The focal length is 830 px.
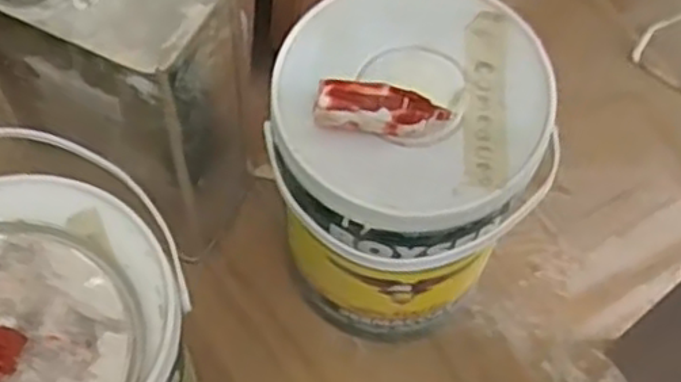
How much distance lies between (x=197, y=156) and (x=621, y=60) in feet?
1.447

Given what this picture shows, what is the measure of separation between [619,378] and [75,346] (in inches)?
16.84

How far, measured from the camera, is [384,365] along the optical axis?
2.145ft

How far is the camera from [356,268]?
1.814 feet

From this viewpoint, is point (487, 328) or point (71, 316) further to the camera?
point (487, 328)

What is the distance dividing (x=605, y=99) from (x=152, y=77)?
0.458 m

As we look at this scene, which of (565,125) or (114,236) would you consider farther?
(565,125)

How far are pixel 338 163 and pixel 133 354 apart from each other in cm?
16.2

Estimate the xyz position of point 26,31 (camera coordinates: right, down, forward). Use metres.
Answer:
(-0.198, -0.099, 0.532)

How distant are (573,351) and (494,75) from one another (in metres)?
0.257

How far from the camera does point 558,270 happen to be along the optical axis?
705mm

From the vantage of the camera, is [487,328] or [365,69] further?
[487,328]

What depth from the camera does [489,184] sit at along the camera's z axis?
0.485 metres

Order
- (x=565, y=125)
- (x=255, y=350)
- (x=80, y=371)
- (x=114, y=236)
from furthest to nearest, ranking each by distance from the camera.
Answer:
(x=565, y=125)
(x=255, y=350)
(x=114, y=236)
(x=80, y=371)

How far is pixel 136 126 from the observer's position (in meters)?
0.542

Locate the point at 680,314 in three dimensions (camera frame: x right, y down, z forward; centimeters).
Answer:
(23.7, 8.8, 58.3)

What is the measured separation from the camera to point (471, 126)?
1.677ft

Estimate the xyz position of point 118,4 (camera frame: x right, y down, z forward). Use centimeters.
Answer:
(-13.5, -11.2, 51.7)

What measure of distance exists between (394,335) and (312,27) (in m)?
0.247

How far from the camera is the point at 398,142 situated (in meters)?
0.502

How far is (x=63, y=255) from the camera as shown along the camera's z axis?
0.446 meters

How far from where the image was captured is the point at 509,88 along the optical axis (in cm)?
52.3

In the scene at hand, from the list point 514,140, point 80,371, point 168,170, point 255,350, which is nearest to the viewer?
point 80,371
